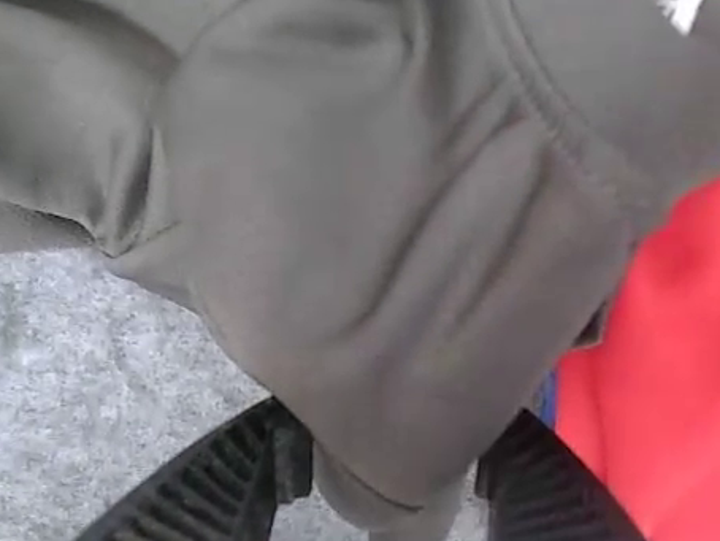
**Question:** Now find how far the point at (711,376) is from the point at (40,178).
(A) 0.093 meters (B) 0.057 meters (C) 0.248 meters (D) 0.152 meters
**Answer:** (D) 0.152 meters

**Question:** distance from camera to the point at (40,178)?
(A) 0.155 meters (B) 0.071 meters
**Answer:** (A) 0.155 meters

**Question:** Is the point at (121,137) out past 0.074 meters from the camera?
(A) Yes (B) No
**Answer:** (A) Yes

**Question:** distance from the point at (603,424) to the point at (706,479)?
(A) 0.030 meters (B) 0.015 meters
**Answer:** (A) 0.030 meters

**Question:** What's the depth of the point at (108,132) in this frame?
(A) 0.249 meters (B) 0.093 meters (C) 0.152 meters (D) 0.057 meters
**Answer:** (C) 0.152 meters

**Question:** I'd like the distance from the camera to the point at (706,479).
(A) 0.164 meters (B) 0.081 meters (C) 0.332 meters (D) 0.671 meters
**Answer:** (A) 0.164 meters

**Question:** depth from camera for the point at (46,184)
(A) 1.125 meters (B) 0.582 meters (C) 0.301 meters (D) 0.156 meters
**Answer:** (D) 0.156 meters

